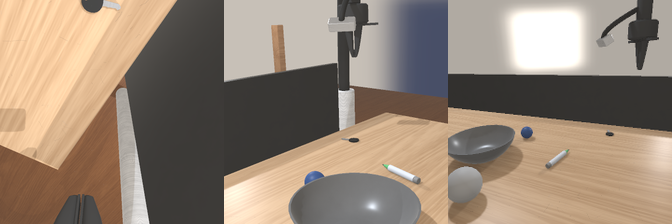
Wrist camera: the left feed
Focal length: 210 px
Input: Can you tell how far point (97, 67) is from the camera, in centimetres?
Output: 29.5 cm.
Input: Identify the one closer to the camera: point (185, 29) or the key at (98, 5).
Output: The key at (98, 5).
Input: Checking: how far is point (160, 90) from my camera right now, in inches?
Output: 27.6 in.
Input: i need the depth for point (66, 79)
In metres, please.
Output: 0.303 m.
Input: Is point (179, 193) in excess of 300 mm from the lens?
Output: Yes.
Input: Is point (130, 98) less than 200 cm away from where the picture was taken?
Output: Yes.
